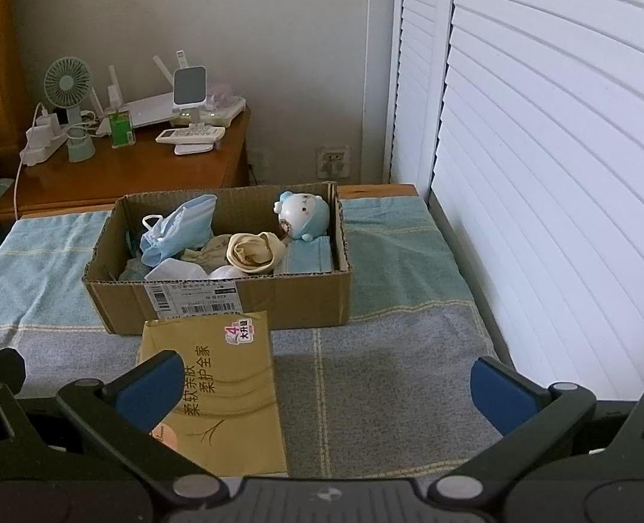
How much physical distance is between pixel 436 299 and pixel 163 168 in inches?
22.02

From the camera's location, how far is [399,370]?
1.112ft

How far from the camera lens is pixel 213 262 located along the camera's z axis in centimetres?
40.4

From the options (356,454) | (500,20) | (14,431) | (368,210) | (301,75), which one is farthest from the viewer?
(301,75)

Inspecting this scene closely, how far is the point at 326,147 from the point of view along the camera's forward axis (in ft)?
3.589

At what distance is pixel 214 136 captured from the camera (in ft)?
2.556

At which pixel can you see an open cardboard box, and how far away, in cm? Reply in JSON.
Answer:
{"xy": [219, 295], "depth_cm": 34.9}

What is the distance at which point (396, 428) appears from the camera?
305mm

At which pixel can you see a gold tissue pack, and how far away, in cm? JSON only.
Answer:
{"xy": [219, 389], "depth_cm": 26.8}

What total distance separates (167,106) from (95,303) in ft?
2.194

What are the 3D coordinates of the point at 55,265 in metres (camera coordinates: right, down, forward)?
(-0.312, 0.006, 0.458)

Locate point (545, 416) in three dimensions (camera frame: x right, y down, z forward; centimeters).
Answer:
(4.3, 3.0, 7.4)

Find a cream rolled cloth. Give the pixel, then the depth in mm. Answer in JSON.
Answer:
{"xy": [255, 251], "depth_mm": 372}

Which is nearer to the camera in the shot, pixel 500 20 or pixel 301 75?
pixel 500 20

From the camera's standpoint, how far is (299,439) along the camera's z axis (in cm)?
30.3

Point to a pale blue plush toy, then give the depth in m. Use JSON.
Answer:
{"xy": [305, 216], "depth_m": 0.414}

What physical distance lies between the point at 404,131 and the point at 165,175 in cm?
48.3

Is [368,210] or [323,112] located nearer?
[368,210]

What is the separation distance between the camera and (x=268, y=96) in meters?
0.997

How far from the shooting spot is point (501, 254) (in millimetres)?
387

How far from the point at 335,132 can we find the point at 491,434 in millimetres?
897

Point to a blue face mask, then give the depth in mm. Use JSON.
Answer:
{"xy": [177, 227], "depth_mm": 380}
